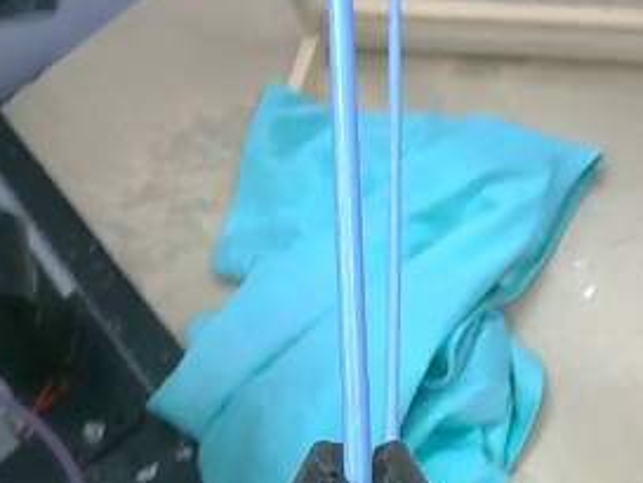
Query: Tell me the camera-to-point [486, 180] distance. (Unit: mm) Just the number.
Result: 625
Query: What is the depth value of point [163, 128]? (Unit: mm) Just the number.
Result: 770
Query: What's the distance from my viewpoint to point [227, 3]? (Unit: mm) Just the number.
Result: 820
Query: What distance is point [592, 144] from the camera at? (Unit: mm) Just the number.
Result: 653
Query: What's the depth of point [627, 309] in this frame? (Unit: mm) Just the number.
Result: 585
